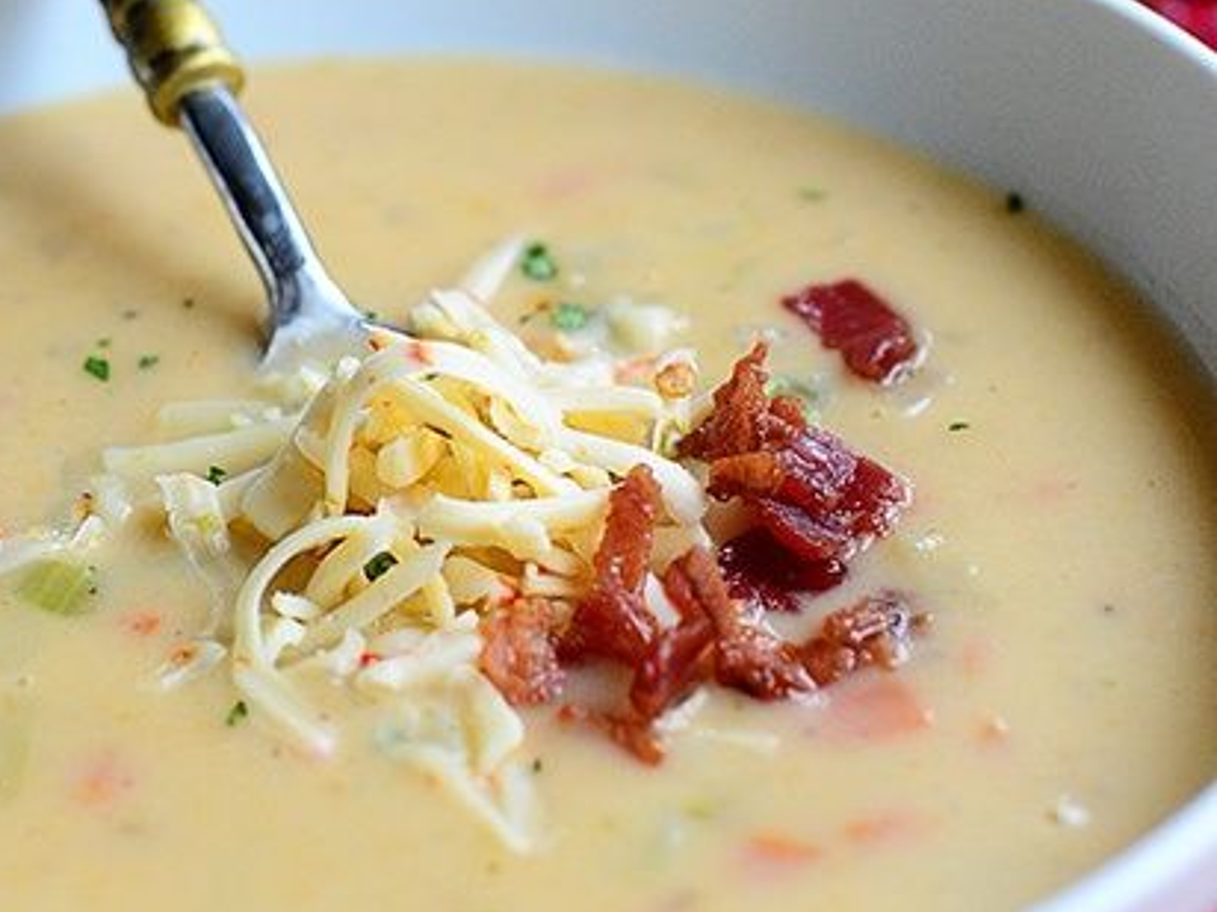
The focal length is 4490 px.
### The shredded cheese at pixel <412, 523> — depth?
Estimated at 488 mm.

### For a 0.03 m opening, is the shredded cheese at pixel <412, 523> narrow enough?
No

